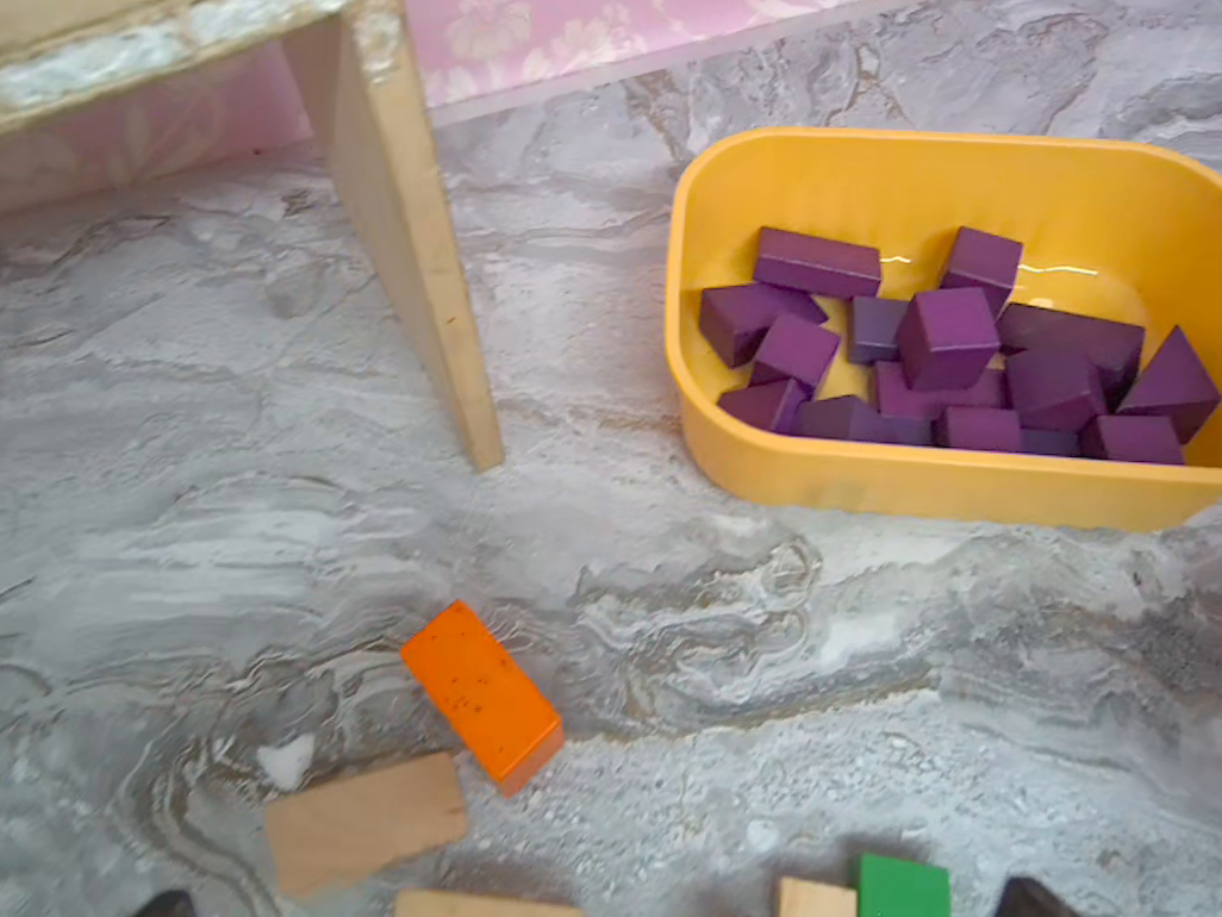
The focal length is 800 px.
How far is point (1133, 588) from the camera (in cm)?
32.7
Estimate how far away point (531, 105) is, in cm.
48.0
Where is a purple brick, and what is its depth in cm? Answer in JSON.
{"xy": [827, 267], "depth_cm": 38.1}
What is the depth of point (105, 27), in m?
0.166
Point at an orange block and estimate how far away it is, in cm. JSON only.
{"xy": [485, 694], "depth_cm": 28.4}
